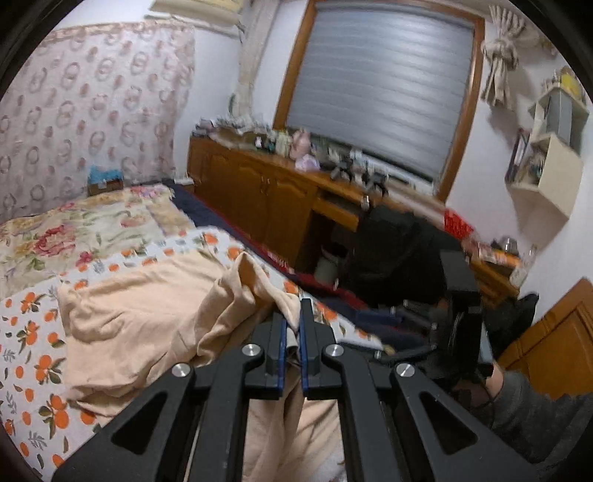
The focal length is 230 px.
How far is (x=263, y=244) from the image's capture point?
170.0 cm

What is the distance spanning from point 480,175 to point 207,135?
219.8 centimetres

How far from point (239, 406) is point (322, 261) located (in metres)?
1.66

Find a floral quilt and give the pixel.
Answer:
(85, 226)

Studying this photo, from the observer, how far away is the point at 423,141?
4.095 feet

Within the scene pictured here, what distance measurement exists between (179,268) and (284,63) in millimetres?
2042

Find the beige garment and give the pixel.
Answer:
(148, 315)

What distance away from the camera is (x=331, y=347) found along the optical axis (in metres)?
0.08

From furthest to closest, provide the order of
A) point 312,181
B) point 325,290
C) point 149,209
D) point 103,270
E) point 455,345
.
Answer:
point 312,181
point 149,209
point 325,290
point 103,270
point 455,345

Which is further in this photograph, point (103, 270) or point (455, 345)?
point (103, 270)

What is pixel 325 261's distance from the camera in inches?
65.99

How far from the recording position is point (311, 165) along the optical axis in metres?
1.41

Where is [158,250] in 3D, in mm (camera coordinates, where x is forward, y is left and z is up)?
(390, 267, -7)

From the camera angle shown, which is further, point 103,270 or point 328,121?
point 328,121

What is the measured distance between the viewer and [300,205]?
54.93 inches

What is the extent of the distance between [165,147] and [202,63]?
0.92 metres

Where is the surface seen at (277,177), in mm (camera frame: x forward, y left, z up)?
(1445, 111, 454)

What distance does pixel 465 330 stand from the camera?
0.472 feet

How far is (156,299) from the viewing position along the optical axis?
293 millimetres
